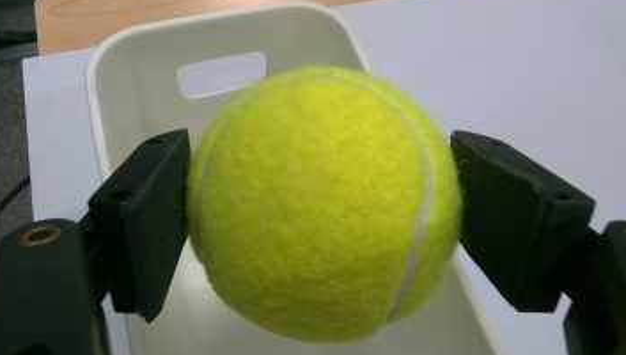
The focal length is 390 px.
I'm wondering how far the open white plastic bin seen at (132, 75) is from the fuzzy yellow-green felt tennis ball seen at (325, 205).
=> 12.7 cm
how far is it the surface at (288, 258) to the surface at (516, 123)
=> 25.0 cm
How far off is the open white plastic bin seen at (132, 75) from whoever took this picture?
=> 15.4 cm
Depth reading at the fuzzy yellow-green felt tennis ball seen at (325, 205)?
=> 6.3 cm
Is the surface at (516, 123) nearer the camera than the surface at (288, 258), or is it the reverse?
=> The surface at (288, 258)
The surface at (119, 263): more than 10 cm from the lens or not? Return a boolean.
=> False
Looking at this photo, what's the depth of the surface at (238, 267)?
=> 6.8 cm
